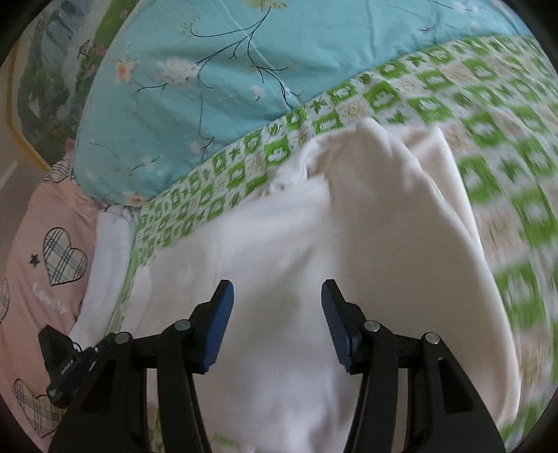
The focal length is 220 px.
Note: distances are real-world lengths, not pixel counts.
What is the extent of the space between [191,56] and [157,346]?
37.2 cm

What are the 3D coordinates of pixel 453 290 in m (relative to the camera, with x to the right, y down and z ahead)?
(0.097, 0.033, 0.085)

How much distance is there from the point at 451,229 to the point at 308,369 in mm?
136

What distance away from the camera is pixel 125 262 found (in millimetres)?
517

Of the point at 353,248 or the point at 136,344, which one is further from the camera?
the point at 353,248

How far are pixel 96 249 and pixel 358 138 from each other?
863 millimetres

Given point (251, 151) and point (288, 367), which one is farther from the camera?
point (251, 151)

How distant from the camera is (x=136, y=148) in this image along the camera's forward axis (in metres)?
0.39

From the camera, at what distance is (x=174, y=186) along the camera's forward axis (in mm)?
455

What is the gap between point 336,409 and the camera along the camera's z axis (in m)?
0.10

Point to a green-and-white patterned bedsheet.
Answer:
(505,146)

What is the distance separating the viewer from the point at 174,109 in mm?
314

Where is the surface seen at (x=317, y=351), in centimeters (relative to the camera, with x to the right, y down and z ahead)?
(3.0, 9.0, 13.8)

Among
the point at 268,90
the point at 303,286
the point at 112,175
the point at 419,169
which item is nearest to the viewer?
the point at 419,169

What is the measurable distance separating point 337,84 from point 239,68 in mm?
149

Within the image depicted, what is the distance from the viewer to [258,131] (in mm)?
323

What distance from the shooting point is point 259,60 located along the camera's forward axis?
0.802 ft

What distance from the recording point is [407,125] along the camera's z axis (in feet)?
0.55

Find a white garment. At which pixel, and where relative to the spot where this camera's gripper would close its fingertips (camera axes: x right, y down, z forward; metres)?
(348,237), offset (0.059, -0.030, 0.044)
